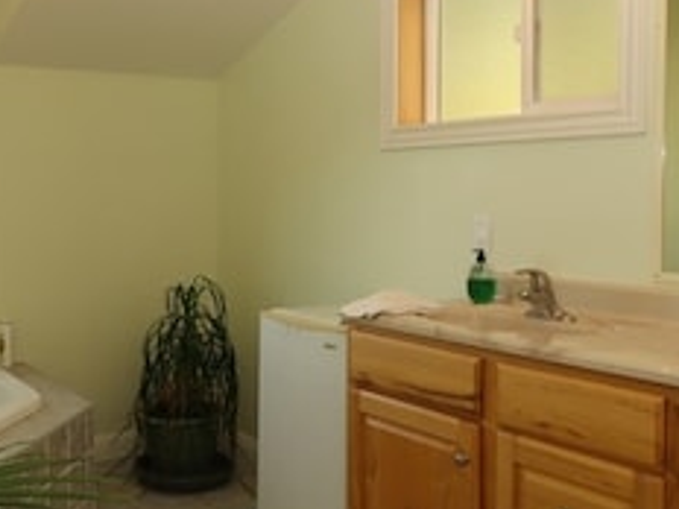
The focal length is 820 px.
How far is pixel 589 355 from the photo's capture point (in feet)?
6.11

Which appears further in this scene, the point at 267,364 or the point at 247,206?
the point at 247,206

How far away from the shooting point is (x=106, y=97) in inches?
142

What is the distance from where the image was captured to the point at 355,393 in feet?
8.08

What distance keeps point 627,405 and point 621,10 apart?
113 centimetres

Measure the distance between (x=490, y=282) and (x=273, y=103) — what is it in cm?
148

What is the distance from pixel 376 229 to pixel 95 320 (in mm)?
1409

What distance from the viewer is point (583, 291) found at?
2.43 m

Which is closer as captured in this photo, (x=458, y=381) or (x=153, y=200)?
(x=458, y=381)

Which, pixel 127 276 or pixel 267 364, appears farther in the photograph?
pixel 127 276

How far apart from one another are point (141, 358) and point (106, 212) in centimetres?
71

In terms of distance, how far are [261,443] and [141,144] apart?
161 centimetres

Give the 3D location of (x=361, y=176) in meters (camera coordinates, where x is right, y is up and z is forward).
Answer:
(0.06, 0.30, 3.15)

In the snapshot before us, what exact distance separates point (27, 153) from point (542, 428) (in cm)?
246

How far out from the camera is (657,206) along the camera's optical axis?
7.52 feet

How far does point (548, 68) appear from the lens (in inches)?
104

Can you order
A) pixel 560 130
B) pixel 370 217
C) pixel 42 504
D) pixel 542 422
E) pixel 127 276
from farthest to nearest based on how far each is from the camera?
pixel 127 276 > pixel 370 217 > pixel 560 130 > pixel 542 422 > pixel 42 504

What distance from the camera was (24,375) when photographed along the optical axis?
10.5ft

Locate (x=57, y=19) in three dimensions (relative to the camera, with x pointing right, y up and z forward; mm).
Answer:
(-1134, 941, 3092)

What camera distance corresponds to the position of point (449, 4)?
3.00 m

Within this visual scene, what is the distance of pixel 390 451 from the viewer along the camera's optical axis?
235 cm

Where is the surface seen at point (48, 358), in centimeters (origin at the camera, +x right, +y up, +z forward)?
(-130, -46, 350)

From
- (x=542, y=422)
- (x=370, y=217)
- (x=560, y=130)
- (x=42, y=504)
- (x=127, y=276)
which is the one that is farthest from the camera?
(x=127, y=276)
